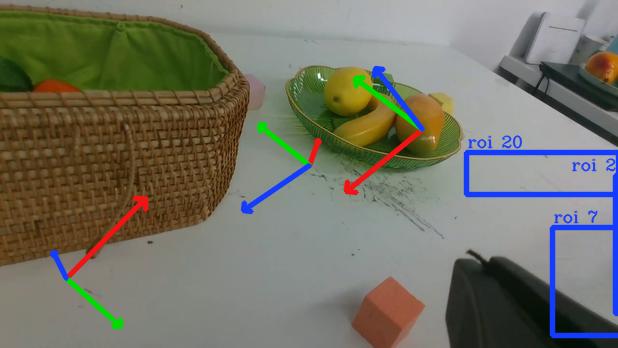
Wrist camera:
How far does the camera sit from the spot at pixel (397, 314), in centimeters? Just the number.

30.5

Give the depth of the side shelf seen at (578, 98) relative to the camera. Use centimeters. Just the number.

105.8

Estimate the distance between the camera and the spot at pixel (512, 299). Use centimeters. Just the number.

9.4

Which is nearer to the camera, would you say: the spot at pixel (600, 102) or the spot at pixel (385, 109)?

spot at pixel (385, 109)

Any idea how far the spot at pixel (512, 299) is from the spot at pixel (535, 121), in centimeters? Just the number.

82.5

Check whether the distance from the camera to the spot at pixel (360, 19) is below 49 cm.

No

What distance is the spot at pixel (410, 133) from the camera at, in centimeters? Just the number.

54.2

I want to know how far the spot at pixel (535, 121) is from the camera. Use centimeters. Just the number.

81.7

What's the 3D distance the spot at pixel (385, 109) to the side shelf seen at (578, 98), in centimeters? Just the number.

74.6

